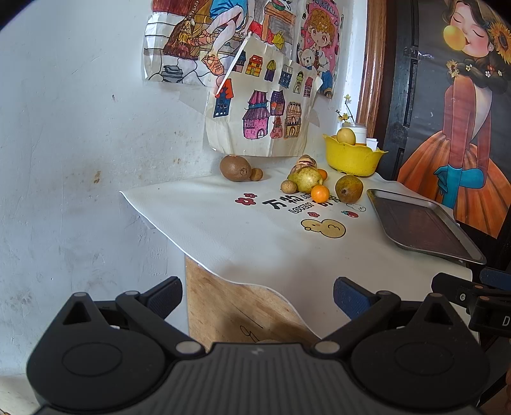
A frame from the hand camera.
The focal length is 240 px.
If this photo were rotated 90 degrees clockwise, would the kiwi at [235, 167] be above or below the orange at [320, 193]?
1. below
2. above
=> 2. above
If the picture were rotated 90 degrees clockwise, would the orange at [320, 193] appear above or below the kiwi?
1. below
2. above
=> 1. below
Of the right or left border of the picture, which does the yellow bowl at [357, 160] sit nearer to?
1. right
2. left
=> 1. right
